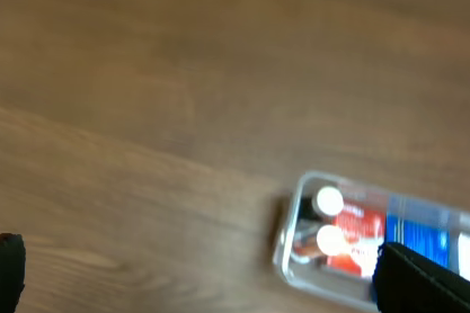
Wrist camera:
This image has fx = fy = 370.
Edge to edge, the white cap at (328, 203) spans 3.0 centimeters.
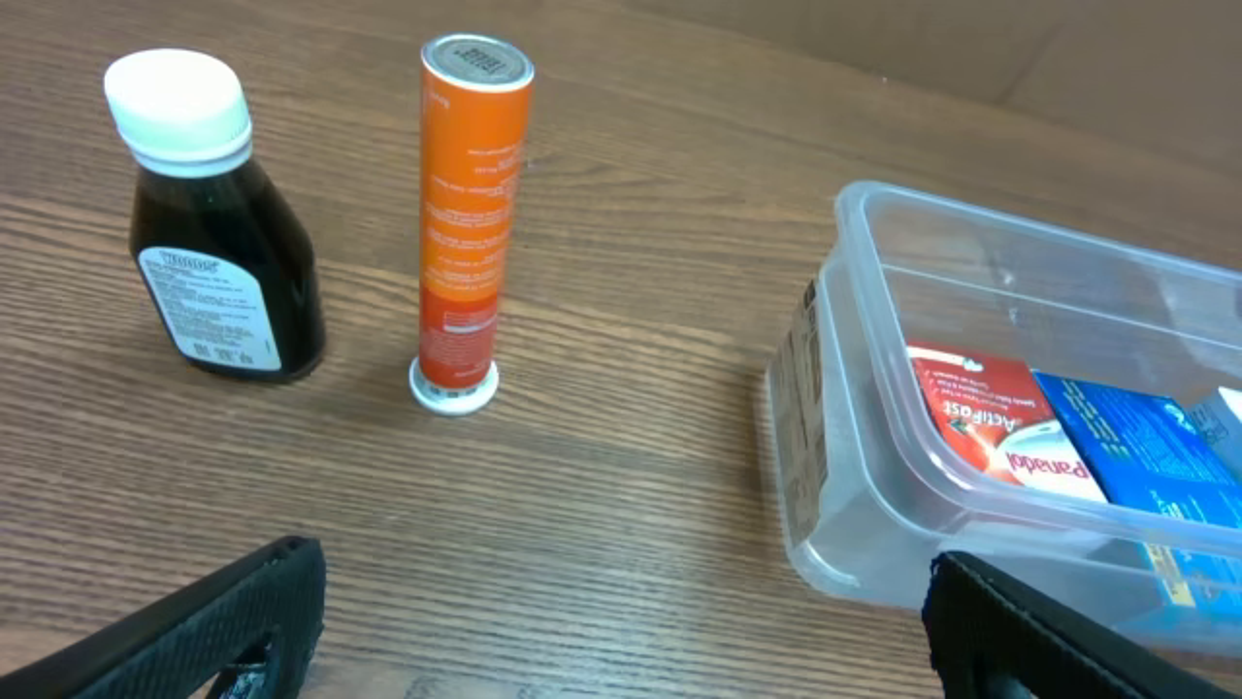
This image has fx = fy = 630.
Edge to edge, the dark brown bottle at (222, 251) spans 4.5 centimeters.
